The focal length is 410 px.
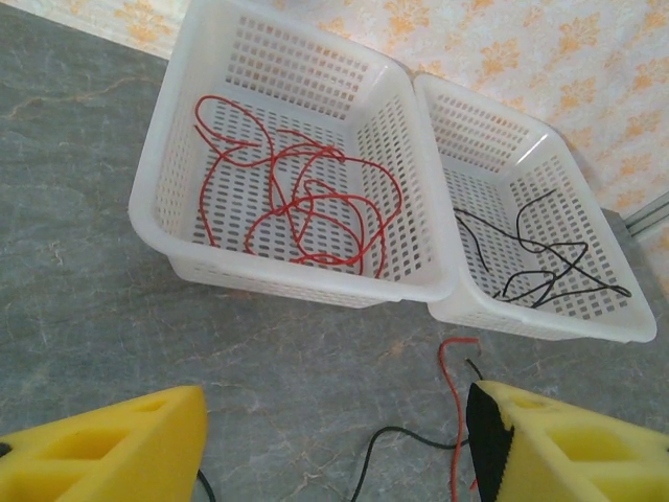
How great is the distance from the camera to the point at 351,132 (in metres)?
0.56

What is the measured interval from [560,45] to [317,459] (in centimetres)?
56.5

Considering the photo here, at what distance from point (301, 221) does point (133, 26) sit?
30.9cm

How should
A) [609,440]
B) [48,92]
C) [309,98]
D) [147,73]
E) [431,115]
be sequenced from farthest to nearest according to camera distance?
[431,115]
[309,98]
[147,73]
[48,92]
[609,440]

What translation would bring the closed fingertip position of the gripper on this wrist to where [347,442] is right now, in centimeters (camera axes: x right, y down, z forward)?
(1.4, 12.7, 25.4)

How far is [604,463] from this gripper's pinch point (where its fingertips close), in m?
0.05

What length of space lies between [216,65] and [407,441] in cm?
45.8

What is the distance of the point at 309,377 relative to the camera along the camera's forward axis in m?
0.36

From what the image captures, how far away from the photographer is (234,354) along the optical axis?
349mm

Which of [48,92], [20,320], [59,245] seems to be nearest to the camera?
[20,320]

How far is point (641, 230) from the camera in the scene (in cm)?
80.5

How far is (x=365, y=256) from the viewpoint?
0.45m

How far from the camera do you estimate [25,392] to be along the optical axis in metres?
0.28

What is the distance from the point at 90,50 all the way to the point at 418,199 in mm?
409

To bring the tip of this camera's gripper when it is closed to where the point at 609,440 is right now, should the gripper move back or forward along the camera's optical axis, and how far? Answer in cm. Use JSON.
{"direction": "back", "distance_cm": 2.6}

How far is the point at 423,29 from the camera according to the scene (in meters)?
0.50

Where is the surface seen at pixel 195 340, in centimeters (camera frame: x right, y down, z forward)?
(-11.1, 7.4, 34.2)

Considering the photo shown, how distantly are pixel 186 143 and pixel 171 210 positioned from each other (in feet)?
0.27

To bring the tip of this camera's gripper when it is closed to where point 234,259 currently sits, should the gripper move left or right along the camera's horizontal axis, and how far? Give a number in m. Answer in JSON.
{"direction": "left", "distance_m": 0.064}

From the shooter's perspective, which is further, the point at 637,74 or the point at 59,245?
the point at 637,74

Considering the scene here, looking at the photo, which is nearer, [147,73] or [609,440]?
[609,440]

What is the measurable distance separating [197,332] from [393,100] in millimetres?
358

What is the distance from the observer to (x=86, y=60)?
45.7 centimetres

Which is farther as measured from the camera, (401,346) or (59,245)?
(401,346)

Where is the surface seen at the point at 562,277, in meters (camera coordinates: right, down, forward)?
(0.305, 0.033, 0.534)

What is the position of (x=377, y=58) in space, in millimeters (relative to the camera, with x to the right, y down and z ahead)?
(61, -243, 512)

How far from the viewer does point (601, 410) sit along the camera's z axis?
49.0 cm
